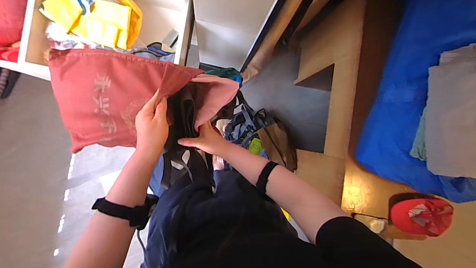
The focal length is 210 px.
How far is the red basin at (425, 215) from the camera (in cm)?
85.9
